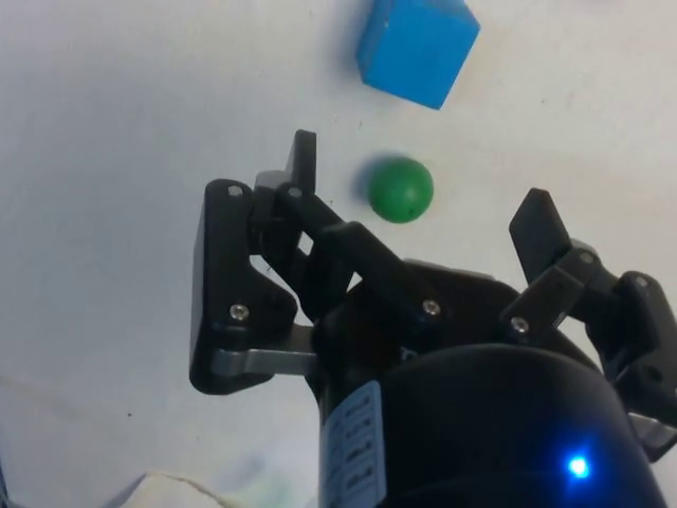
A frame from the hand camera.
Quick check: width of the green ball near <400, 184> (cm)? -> My estimate is 4.2 cm.
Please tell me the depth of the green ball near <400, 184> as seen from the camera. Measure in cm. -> I'd say 41.3 cm.
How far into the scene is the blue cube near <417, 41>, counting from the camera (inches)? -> Estimated at 13.5 in.
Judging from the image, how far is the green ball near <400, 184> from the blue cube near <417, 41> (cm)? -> My estimate is 9.7 cm.
